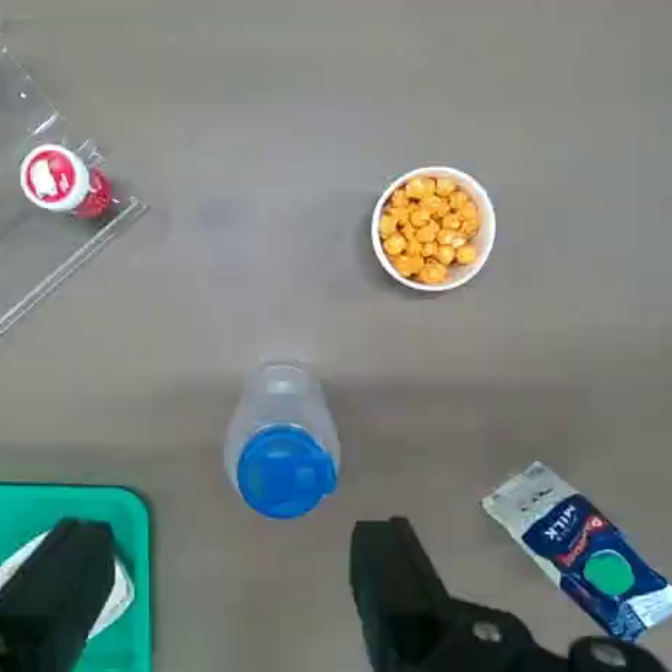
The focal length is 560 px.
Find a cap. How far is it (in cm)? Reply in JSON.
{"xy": [285, 470], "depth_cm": 37.7}
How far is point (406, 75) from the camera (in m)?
0.574
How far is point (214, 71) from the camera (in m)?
0.577
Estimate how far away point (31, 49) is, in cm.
57.7
